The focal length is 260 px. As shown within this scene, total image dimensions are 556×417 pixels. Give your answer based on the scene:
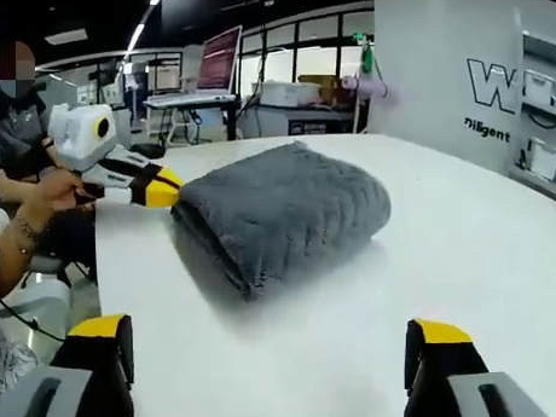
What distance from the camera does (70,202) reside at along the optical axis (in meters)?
0.246

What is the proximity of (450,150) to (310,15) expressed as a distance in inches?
126.89

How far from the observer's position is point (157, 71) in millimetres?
4835

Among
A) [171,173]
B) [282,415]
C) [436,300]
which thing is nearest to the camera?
[282,415]

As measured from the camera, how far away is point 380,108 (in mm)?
2448

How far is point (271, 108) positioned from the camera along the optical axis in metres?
2.252

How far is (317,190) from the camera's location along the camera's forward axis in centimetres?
22.7

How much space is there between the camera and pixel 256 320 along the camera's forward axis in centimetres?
17.4

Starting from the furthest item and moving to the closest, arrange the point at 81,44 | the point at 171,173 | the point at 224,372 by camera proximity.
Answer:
the point at 81,44 → the point at 171,173 → the point at 224,372

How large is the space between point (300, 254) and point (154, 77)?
20.641 ft

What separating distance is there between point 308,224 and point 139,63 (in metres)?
6.424

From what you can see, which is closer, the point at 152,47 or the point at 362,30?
the point at 362,30

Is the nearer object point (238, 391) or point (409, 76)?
point (238, 391)

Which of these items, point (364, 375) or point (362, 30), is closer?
point (364, 375)

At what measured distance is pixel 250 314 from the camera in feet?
0.588

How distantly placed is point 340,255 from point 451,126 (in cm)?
260.4

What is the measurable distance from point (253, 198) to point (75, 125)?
21.2 cm

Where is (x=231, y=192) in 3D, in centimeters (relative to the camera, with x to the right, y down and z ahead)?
(-4.1, -1.4, 22.0)

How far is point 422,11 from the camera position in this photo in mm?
1744

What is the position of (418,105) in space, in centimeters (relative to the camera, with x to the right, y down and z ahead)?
(145.6, -103.8, 217.8)

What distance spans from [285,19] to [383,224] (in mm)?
5013

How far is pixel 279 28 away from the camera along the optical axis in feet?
13.303

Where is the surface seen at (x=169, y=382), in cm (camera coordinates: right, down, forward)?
(-6.4, 10.7, 11.8)
